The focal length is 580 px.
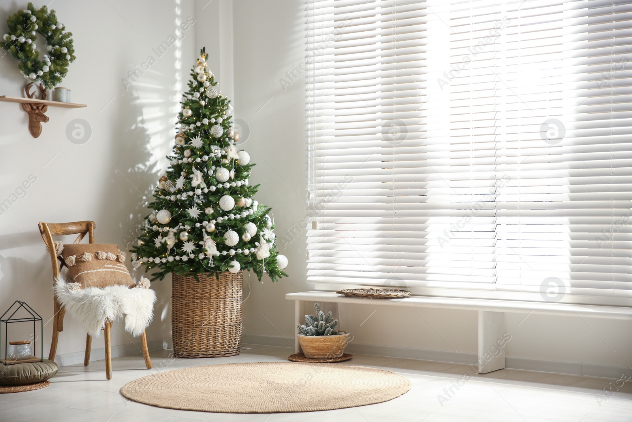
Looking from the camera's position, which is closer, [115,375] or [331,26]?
[115,375]

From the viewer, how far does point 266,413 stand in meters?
2.68

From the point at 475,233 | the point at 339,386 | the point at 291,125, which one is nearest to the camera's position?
the point at 339,386

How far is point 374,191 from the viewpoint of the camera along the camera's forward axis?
420cm

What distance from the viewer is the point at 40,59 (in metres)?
3.65

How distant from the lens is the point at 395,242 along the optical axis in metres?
4.08

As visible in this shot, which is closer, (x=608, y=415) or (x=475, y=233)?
(x=608, y=415)

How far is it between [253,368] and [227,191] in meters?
1.22

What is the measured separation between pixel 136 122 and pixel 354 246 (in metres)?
1.89

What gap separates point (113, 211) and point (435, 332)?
2449mm

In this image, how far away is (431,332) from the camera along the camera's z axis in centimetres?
398

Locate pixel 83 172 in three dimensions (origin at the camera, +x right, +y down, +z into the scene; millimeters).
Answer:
(-1594, -263, 3959)

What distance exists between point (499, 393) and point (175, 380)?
179 cm

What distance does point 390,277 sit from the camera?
13.5ft

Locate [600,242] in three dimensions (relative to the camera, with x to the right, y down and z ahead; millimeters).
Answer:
(1705, 189, 3447)

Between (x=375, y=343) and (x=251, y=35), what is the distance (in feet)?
8.76

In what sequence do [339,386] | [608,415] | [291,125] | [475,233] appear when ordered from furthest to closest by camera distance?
[291,125], [475,233], [339,386], [608,415]

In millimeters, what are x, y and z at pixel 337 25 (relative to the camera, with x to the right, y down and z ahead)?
(161, -1414, 4398)

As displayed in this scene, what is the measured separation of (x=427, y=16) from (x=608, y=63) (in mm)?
1224

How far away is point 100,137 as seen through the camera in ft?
13.4

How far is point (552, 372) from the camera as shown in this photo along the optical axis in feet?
11.6

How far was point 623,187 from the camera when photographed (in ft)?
11.1

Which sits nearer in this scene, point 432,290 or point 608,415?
point 608,415
